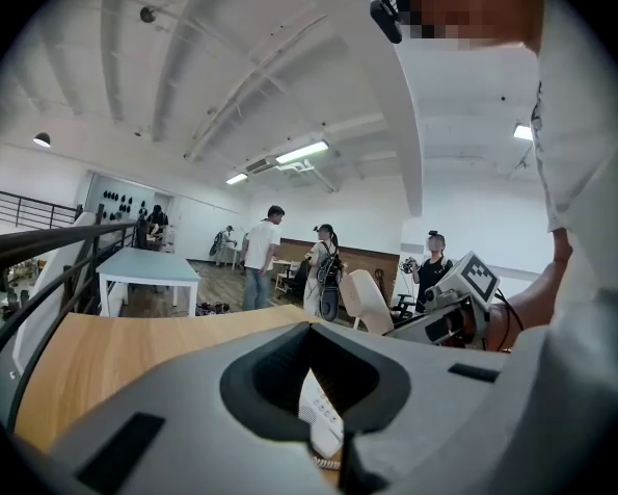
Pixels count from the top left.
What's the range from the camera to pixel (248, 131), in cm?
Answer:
282.1
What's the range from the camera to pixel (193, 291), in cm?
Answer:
108.2
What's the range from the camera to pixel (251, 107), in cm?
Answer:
216.4
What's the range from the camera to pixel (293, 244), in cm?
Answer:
442.5
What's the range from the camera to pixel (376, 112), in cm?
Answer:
187.1
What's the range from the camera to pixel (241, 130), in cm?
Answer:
279.4
